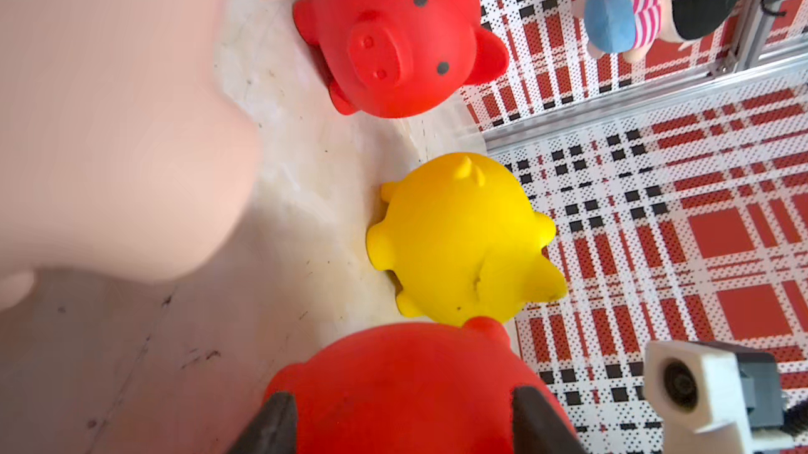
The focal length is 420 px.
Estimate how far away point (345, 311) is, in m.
0.234
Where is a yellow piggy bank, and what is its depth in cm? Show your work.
Location: (458, 237)
Opposite edges: (394, 273), (535, 211)
Size in pixels = √((535 − 394)² + (273 − 211)²) = 154 px
Physical size ≈ 9.9 cm
Distance from the camera = focal length × physical size ÷ size in pixels = 420 × 9.9 ÷ 154 = 27.0 cm
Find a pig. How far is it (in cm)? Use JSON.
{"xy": [388, 16], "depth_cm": 22.0}
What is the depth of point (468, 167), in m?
0.260
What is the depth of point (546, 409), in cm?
8.5
